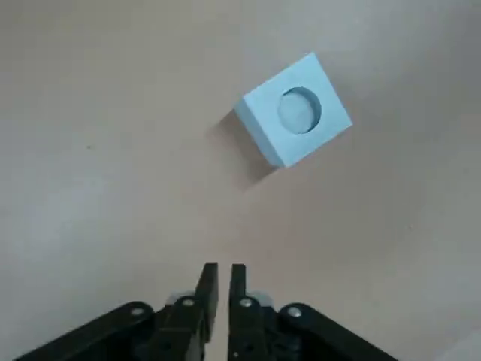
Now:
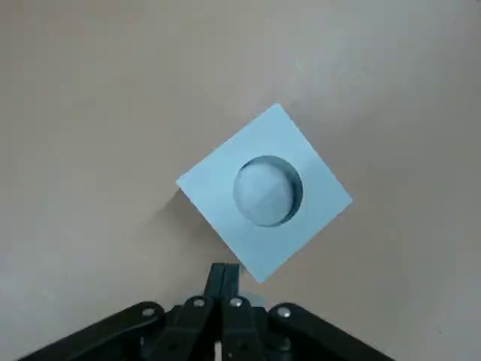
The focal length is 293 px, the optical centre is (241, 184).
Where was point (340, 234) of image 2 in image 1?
[341, 156]
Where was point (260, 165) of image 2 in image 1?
[296, 94]
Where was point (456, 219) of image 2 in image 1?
[427, 155]
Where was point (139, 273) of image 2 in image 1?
[200, 166]
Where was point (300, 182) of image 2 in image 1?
[320, 108]
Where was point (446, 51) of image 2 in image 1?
[445, 24]
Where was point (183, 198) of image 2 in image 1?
[234, 117]
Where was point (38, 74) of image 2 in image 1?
[140, 16]
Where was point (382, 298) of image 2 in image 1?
[365, 205]
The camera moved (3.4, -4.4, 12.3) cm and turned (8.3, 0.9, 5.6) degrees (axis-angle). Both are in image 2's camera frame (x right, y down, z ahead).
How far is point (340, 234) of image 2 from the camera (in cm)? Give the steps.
In image 1: (341, 156)
Lens distortion: small
Corrected for the turn = (341, 156) rotated by (-8.3, -0.9, -5.6) degrees = (334, 189)
Disparity in y = 189 − 234 = -45 px
Pixels from centre = 189 − 184 = 5 px
Depth = (focal length × move down − pixels from centre × move ahead) / disparity = (293 × (-4.4) − 5 × 12.3) / (-45) = (-1289.2 − 61.5) / (-45) = -1350.7 / (-45) = 30.0 cm
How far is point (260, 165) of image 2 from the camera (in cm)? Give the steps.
In image 1: (296, 94)
Lens distortion: small
Corrected for the turn = (296, 94) rotated by (-8.3, -0.9, -5.6) degrees = (283, 134)
Disparity in y = 134 − 165 = -31 px
Pixels from centre = 134 − 184 = -50 px
Depth = (focal length × move down − pixels from centre × move ahead) / disparity = (293 × (-4.4) − (-50) × 12.3) / (-31) = (-1289.2 − (-615)) / (-31) = -674.2 / (-31) = 21.7 cm
